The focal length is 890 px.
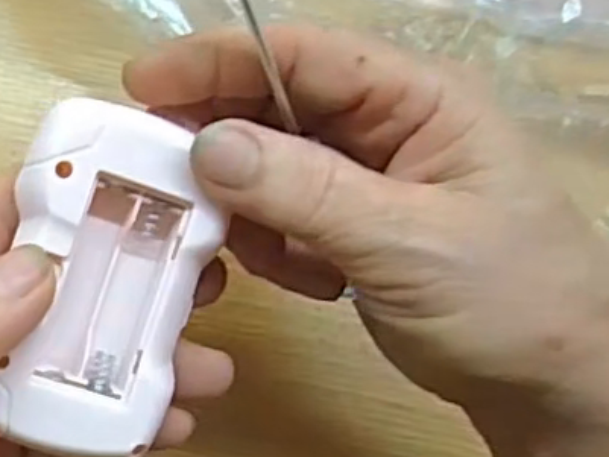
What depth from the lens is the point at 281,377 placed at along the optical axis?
0.32 m

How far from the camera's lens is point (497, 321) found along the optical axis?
0.21m

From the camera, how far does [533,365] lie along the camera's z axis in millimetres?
217

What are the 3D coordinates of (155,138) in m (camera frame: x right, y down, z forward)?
(-0.037, -0.021, 0.212)

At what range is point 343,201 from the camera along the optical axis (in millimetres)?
206

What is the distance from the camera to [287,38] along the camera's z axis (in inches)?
8.60

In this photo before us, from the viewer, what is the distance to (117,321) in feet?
0.72

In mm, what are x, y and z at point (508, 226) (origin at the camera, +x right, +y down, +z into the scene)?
(42, 0, 211)

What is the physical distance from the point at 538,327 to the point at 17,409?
12.0 centimetres

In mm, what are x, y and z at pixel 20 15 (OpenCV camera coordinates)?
(-104, -78, 313)

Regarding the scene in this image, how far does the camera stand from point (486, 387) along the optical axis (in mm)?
238

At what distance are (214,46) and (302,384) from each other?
144 millimetres

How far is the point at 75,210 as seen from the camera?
0.669ft

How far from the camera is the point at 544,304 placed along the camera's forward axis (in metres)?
0.21
